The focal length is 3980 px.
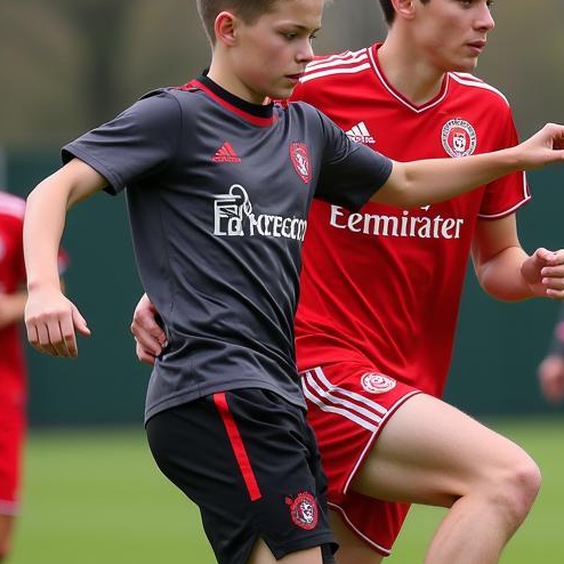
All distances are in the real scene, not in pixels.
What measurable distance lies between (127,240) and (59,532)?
67.7 feet

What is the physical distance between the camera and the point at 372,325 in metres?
11.0

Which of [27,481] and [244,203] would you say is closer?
[244,203]

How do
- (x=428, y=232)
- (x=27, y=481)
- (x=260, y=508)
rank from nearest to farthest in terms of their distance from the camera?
1. (x=260, y=508)
2. (x=428, y=232)
3. (x=27, y=481)

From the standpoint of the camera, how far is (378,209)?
11044mm

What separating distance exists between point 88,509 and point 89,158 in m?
26.6

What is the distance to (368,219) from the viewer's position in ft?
36.3

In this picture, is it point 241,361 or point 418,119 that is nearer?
point 241,361

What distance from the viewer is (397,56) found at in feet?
37.2

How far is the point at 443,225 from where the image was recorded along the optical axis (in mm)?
11175

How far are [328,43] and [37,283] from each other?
199 ft

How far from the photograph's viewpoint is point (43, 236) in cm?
905

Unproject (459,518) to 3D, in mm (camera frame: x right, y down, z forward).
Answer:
(447, 596, 10012)

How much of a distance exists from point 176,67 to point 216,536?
66861 millimetres

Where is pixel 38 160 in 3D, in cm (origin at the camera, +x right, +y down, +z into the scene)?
(-334, -166, 5459)

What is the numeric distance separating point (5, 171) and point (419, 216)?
4350 centimetres

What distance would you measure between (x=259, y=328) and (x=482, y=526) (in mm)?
817

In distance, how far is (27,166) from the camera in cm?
5455

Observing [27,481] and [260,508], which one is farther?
[27,481]

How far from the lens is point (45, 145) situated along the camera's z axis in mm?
69073

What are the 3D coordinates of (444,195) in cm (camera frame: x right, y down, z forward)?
(43, -23, 1054)

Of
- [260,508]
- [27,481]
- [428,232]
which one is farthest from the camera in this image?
[27,481]

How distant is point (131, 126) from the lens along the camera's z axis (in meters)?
9.49
